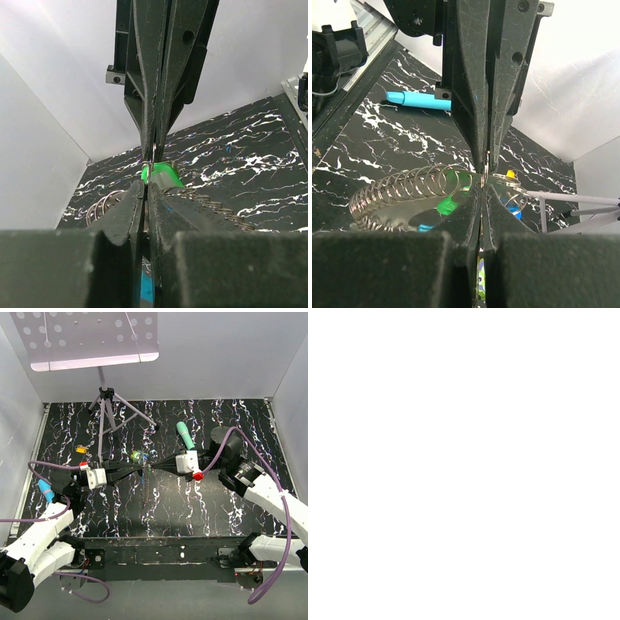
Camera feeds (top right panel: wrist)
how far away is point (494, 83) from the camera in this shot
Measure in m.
0.169 m.
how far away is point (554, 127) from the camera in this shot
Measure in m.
0.838 m.
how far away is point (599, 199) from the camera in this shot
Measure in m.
0.447 m.
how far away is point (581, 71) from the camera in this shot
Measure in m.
0.669 m.
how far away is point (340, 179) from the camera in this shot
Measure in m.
0.432 m.
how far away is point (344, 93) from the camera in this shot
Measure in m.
0.512 m.
